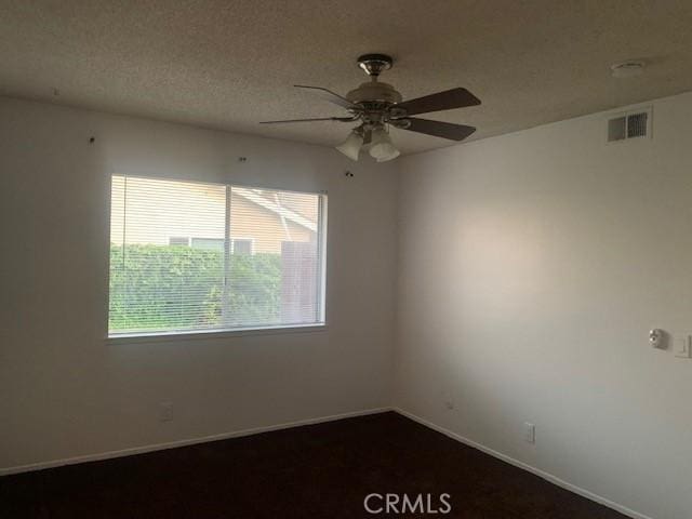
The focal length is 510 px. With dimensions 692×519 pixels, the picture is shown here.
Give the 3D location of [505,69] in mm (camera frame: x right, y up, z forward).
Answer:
(823, 979, 2609)

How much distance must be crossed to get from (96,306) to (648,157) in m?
3.75

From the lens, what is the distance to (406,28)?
214cm

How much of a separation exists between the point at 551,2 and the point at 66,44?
218 centimetres

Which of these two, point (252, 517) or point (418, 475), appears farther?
point (418, 475)

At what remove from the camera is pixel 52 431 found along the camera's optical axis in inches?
137

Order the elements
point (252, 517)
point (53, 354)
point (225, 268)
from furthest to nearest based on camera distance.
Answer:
point (225, 268) > point (53, 354) > point (252, 517)

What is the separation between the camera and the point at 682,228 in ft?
9.37

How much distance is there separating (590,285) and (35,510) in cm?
365

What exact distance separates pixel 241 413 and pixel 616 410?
2.78 meters

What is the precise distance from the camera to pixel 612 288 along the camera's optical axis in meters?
3.19

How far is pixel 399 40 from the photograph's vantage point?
2.26 metres

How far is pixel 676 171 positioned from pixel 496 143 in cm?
136

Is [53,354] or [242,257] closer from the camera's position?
[53,354]

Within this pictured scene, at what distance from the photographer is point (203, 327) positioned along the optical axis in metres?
4.07

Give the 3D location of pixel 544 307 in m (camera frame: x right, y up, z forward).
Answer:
(1.41, -0.34, 3.60)

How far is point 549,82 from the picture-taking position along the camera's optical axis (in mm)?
2775

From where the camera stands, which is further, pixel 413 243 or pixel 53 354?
pixel 413 243

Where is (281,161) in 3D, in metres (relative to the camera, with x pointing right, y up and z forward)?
(-0.56, 0.84, 4.36)

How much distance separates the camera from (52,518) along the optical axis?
9.36 feet

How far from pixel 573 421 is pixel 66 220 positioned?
371 cm

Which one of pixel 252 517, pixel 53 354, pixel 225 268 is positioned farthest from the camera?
pixel 225 268

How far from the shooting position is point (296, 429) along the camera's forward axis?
437 centimetres
